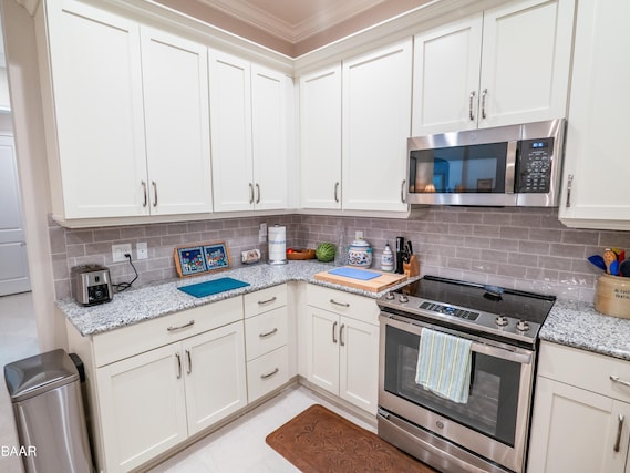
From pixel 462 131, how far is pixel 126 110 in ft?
6.10

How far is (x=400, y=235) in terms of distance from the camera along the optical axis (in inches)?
99.0

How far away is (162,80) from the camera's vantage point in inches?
74.2

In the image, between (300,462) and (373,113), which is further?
(373,113)

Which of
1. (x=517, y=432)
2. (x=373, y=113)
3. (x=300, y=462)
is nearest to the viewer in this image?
(x=517, y=432)

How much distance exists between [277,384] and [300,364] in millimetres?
230

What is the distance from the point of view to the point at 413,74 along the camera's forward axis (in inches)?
79.5

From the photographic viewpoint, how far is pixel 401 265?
241cm

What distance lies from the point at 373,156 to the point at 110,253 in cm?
184

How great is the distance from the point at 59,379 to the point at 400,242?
214 centimetres

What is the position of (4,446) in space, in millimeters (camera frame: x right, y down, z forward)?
(-1915, 1298, 1933)

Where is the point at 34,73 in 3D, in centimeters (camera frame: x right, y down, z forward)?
(-156, -90, 175)

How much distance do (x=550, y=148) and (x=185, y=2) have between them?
7.87 feet

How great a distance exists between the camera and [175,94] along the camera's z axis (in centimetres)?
195

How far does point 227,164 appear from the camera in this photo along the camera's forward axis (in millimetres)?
2268

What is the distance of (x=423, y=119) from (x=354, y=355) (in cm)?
155

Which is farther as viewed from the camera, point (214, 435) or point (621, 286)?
point (214, 435)

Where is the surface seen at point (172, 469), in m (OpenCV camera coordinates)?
(-0.80, 1.31, 1.80)

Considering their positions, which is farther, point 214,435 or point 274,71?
point 274,71

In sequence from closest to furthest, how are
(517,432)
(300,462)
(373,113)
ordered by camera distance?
(517,432), (300,462), (373,113)

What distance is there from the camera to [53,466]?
1486mm

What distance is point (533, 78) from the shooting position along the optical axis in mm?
1642

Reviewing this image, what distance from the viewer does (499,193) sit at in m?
1.73
